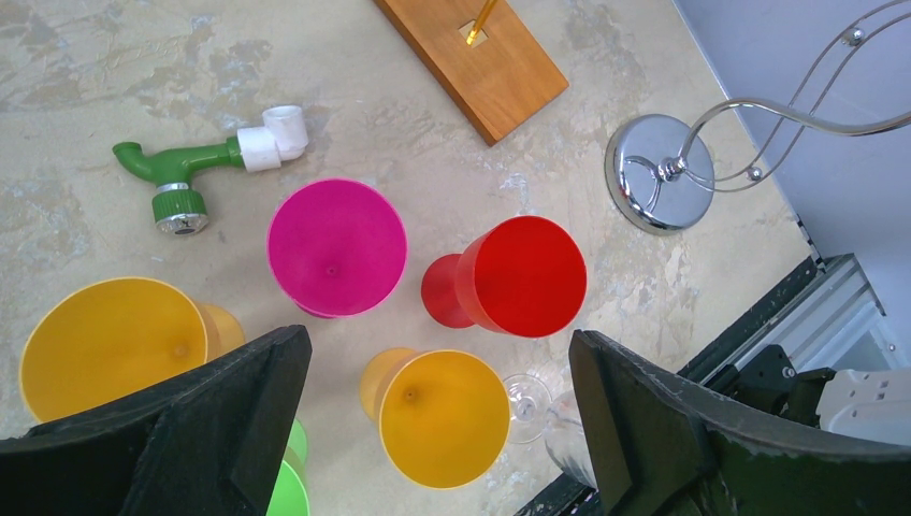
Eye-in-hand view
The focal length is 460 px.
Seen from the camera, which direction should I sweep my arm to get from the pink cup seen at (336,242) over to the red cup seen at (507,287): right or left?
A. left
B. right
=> B
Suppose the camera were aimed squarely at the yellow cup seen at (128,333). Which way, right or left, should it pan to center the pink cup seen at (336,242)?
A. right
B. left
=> A
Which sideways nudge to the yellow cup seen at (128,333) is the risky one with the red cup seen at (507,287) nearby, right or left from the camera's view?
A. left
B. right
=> B
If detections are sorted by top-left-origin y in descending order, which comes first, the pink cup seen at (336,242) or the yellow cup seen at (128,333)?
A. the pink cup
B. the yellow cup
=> B
